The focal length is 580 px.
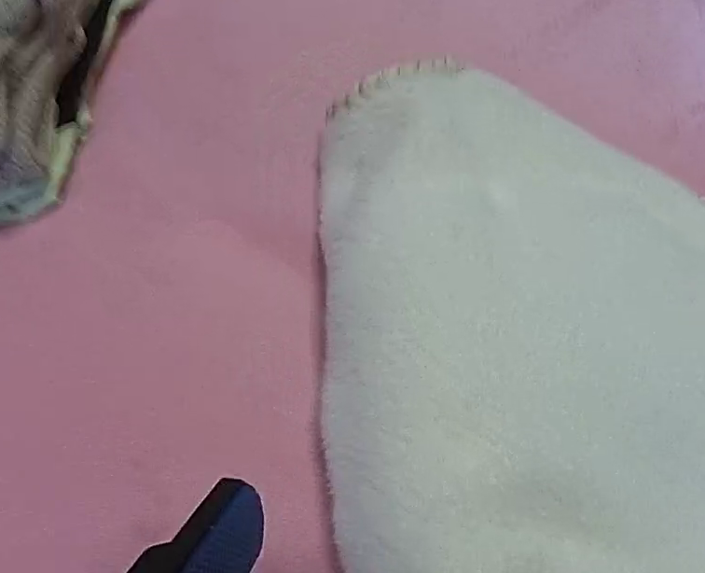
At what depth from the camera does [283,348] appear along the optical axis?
10.55 inches

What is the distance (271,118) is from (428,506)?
0.226m

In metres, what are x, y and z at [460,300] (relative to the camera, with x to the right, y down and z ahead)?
(0.049, 0.006, 0.260)

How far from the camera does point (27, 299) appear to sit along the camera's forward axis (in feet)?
0.851

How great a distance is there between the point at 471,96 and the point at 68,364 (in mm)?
256

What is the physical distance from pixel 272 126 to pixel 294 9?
111 mm

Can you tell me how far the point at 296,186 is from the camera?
0.305 m

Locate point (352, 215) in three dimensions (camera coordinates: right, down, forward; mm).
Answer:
(0, -35, 286)

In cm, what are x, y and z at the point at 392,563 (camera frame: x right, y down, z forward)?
(1.2, 11.2, 21.6)

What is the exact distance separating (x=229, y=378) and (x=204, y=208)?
90 millimetres

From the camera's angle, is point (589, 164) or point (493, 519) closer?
point (493, 519)

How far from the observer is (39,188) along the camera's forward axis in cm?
27.6

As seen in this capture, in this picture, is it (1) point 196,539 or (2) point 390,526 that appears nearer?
(1) point 196,539

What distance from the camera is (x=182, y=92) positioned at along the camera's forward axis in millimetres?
324

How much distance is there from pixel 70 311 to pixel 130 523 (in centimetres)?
10.3

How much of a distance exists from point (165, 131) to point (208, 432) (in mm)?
168

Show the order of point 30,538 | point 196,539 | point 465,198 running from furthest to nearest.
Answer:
point 465,198 > point 30,538 > point 196,539

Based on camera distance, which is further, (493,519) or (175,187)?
(175,187)

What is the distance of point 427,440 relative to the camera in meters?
0.233

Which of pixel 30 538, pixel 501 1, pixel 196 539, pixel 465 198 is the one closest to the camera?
pixel 196 539

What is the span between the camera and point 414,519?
220mm

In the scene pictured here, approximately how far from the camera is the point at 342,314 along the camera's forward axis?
26.7 cm

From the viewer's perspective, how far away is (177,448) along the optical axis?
244 millimetres
